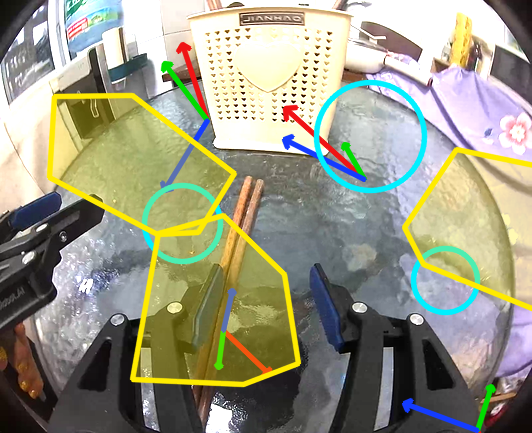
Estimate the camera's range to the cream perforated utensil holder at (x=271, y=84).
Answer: That's 0.16 m.
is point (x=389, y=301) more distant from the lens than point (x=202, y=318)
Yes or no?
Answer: yes
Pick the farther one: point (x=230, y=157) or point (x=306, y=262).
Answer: I'd go with point (x=230, y=157).
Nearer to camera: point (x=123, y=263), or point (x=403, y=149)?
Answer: Should be point (x=123, y=263).
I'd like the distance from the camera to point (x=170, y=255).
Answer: Estimated at 0.14 m.
